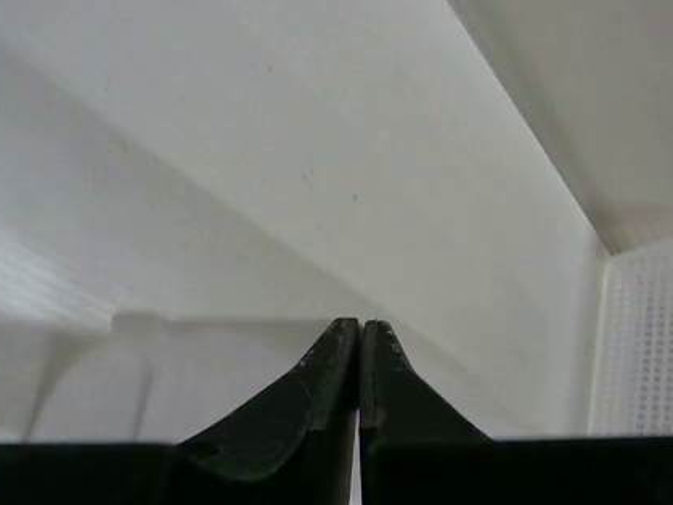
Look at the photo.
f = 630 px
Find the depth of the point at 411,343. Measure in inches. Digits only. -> 16.5
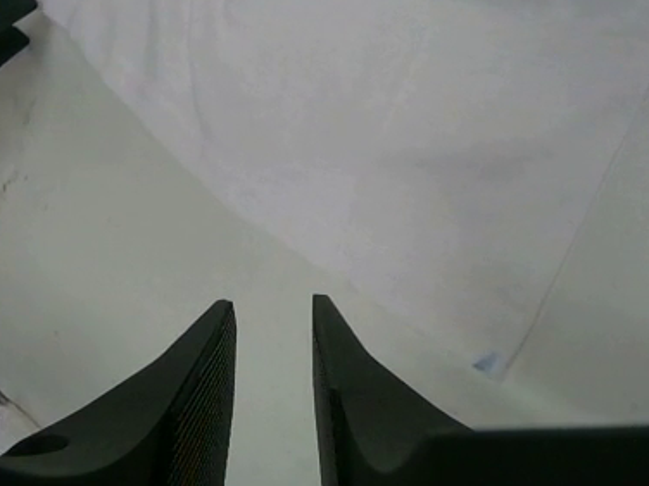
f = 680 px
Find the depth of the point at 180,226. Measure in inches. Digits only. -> 12.3
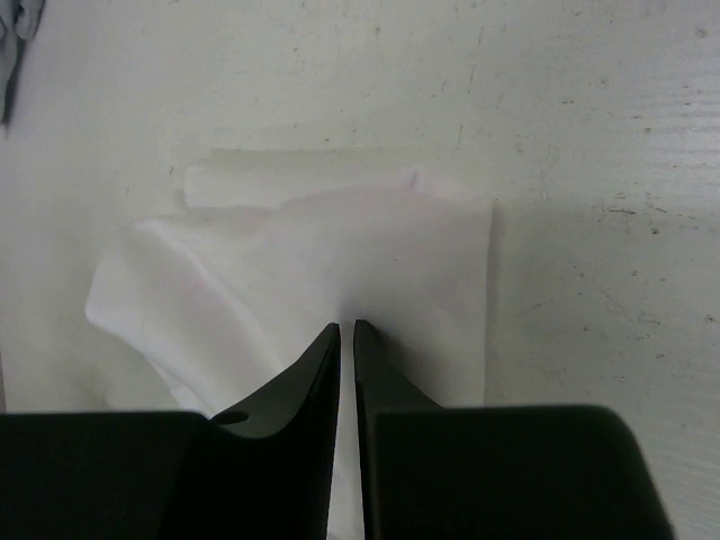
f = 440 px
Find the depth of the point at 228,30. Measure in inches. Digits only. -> 8.1
